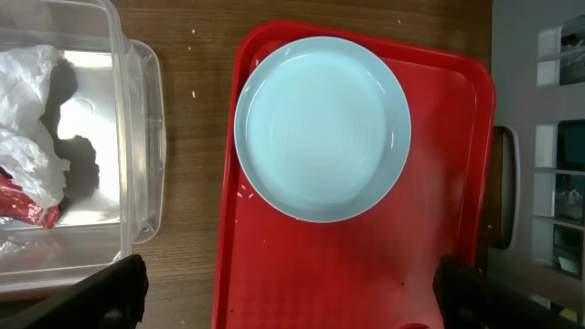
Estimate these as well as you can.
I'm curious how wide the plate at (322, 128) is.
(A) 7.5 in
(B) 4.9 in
(A) 7.5 in
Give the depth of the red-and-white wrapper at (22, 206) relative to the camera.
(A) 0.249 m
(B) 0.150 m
(A) 0.249 m
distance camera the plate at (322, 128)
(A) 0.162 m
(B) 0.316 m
(B) 0.316 m
